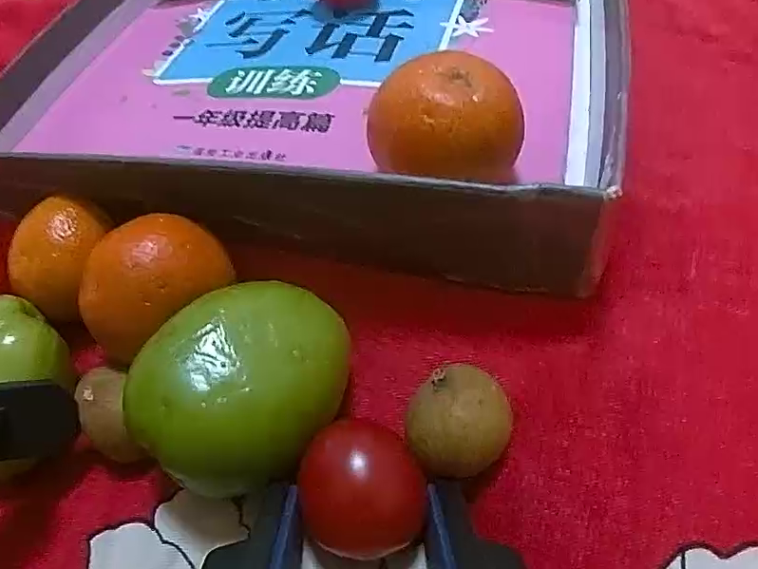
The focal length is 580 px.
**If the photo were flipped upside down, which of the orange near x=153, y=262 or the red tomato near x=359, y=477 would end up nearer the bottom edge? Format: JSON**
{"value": "the orange"}

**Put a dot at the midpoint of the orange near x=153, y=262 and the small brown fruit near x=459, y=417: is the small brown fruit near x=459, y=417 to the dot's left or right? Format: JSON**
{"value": "right"}

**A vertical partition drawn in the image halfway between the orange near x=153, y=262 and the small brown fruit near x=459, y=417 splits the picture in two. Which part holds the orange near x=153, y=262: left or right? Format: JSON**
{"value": "left"}

